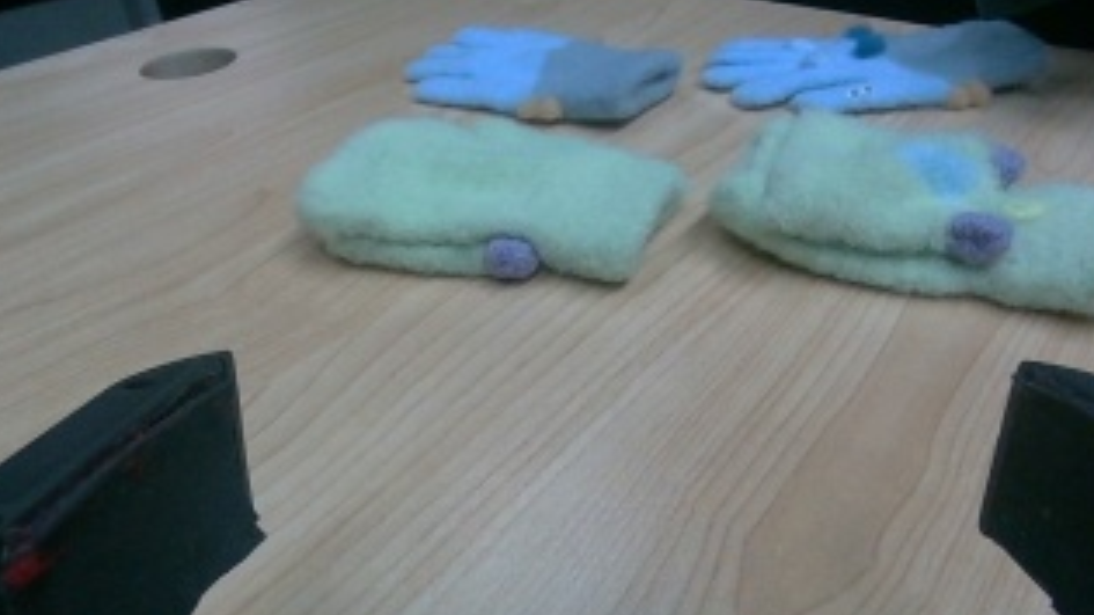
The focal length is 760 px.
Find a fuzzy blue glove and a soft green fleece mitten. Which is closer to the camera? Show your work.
Fuzzy blue glove: pixel (859, 71), depth ≈ 32.2 cm
Soft green fleece mitten: pixel (890, 210), depth ≈ 21.2 cm
Compare the depths: 21.2 < 32.2
Closer to the camera: soft green fleece mitten
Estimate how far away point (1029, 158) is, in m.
0.278
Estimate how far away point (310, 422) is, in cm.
18.5
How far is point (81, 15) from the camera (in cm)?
139.9
